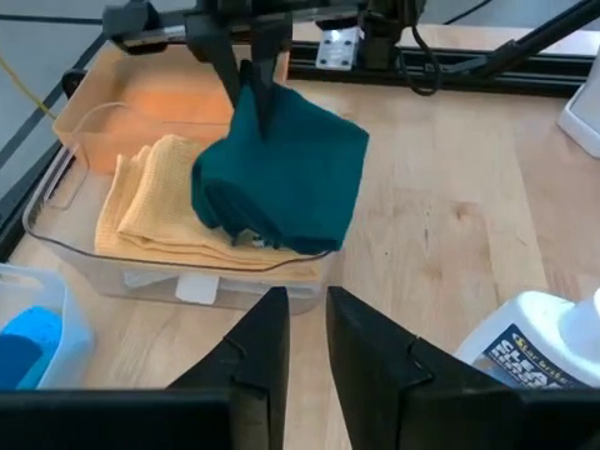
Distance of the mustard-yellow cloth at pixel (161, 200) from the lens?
326mm
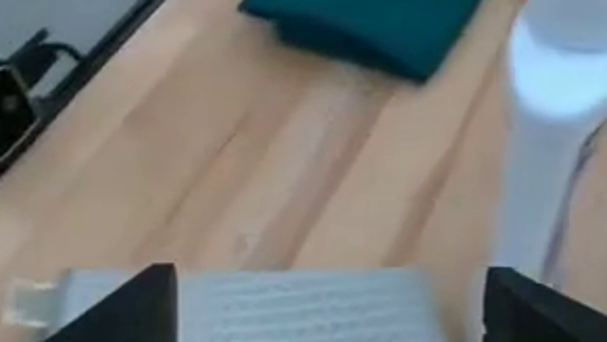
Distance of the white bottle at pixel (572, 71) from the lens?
169mm
